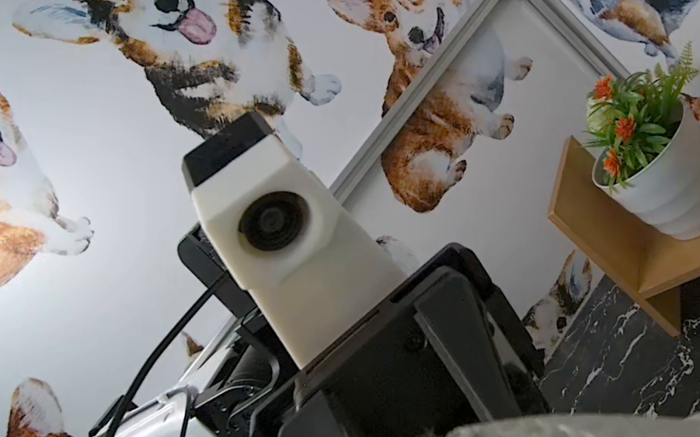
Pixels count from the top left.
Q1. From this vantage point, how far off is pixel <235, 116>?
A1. 805mm.

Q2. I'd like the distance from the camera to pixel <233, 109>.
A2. 805mm.

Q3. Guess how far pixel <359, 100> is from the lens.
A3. 815mm.

